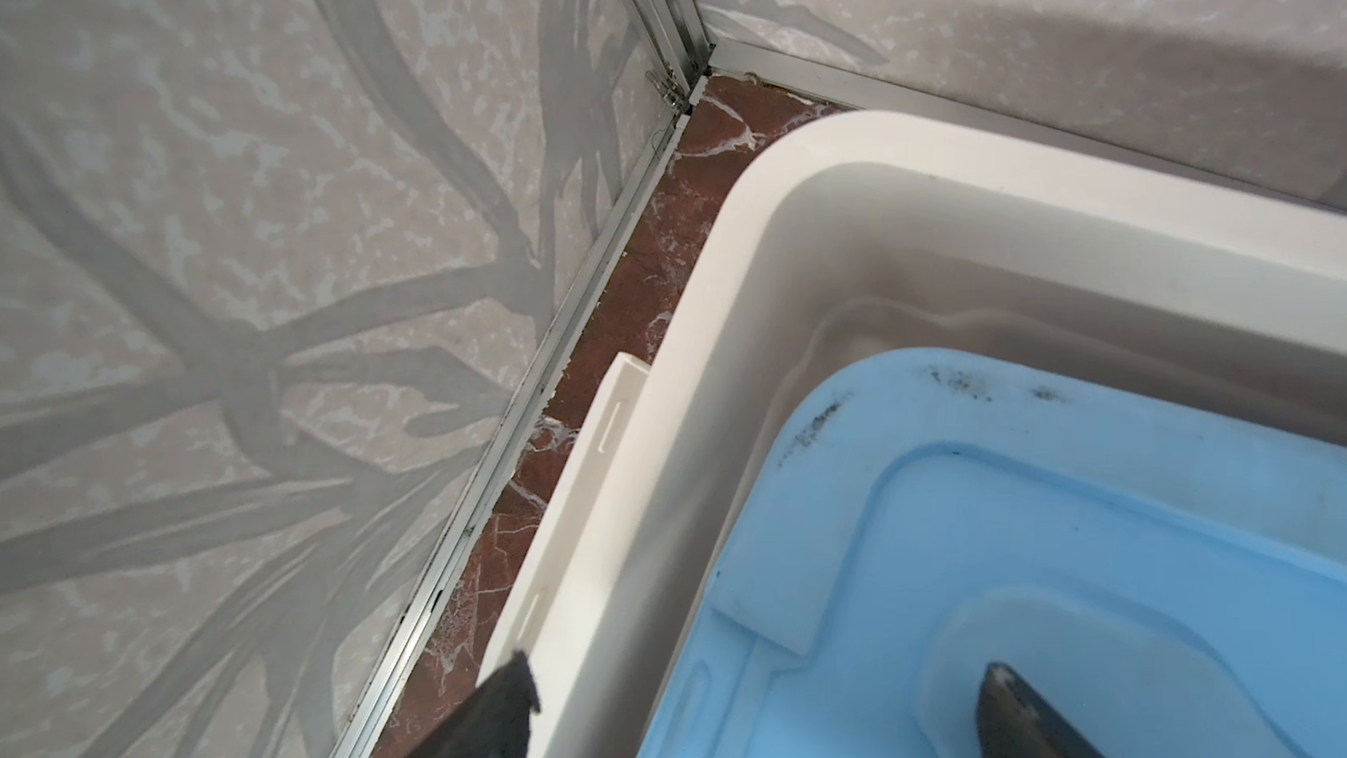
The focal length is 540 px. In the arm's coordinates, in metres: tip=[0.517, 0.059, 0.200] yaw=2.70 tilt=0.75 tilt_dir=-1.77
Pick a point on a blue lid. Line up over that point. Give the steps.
Blue lid: pixel (1252, 595)
Spot straight below the gripper: (762, 684)
Gap right in the image ≈ 0.088 m
Gap up in the image ≈ 0.016 m
Image right, in the arm's axes = (cos(yaw), sin(yaw)) = (cos(2.70), sin(2.70)) = (-0.904, 0.427)
Image up, in the arm's axes = (-sin(yaw), cos(yaw)) = (-0.427, -0.904)
Move = gap right * image right + gap up * image up = 0.088 * (-0.904, 0.427) + 0.016 * (-0.427, -0.904) = (-0.086, 0.023) m
Target = tip + move = (0.517, 0.059) + (-0.086, 0.023) = (0.431, 0.082) m
Distance to move = sqrt((-0.086)^2 + 0.023^2) = 0.089 m
Lined up already (within 0.02 m)? 0.089 >= 0.02, so no
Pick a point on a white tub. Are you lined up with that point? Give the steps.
White tub: pixel (900, 231)
Spot straight below the gripper: (762, 684)
Gap right in the image ≈ 0.036 m
Gap up in the image ≈ 0.101 m
Image right, in the arm's axes = (cos(yaw), sin(yaw)) = (cos(2.70), sin(2.70)) = (-0.904, 0.427)
Image up, in the arm's axes = (-sin(yaw), cos(yaw)) = (-0.427, -0.904)
Move = gap right * image right + gap up * image up = 0.036 * (-0.904, 0.427) + 0.101 * (-0.427, -0.904) = (-0.076, -0.076) m
Target = tip + move = (0.517, 0.059) + (-0.076, -0.076) = (0.441, -0.017) m
Distance to move = sqrt((-0.076)^2 + (-0.076)^2) = 0.107 m
Lined up (within 0.02 m)? 0.107 >= 0.02, so no
